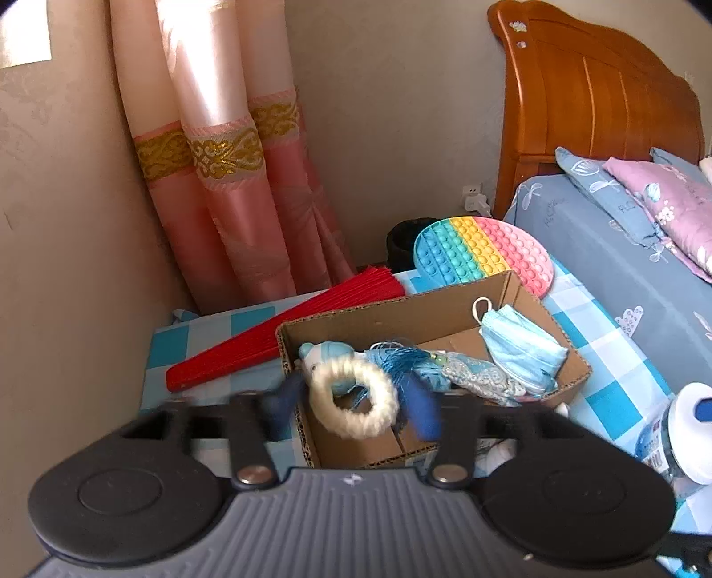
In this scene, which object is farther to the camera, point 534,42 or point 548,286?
point 534,42

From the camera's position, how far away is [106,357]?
9.89 inches

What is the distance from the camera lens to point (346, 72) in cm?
77.8

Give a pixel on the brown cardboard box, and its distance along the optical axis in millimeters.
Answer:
(574, 363), 224 millimeters

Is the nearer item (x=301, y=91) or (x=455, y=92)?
(x=301, y=91)

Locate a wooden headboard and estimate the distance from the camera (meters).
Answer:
[592, 102], 0.780 meters

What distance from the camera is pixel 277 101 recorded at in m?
0.385

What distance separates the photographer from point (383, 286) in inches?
14.31

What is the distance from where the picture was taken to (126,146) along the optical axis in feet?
1.098

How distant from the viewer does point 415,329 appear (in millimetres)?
307

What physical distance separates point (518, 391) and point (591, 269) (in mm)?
658

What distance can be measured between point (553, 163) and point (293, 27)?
900mm

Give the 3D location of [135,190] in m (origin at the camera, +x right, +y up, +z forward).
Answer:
(-0.296, 0.149, 0.365)

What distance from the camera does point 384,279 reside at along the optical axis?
1.209 ft

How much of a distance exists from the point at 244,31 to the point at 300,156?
216 mm

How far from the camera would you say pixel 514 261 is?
405 mm

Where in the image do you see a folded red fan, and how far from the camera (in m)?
(260, 340), 0.331 m

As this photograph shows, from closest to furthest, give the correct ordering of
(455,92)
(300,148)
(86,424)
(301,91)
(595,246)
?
1. (86,424)
2. (300,148)
3. (595,246)
4. (301,91)
5. (455,92)

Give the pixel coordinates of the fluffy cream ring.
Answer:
[354,398]

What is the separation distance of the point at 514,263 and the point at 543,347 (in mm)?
195

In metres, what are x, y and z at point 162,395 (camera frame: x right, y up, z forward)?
(-0.201, -0.102, 0.299)
